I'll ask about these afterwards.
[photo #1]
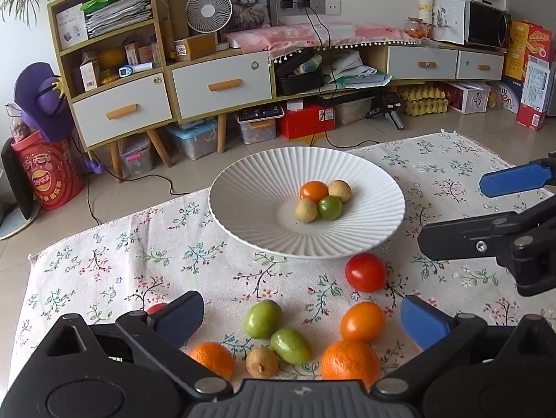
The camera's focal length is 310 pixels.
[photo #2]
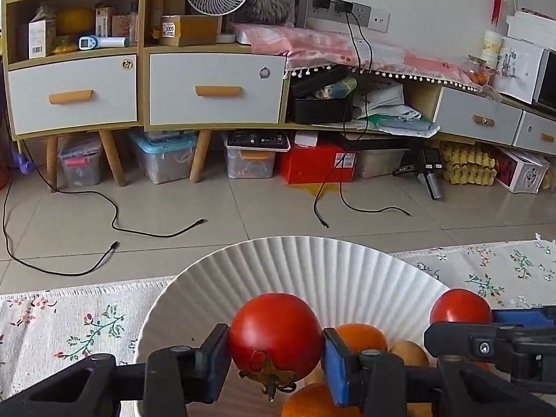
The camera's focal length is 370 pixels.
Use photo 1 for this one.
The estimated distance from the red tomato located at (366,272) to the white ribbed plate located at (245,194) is 16.5 cm.
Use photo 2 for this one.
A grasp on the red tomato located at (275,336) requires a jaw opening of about 3.7 cm.
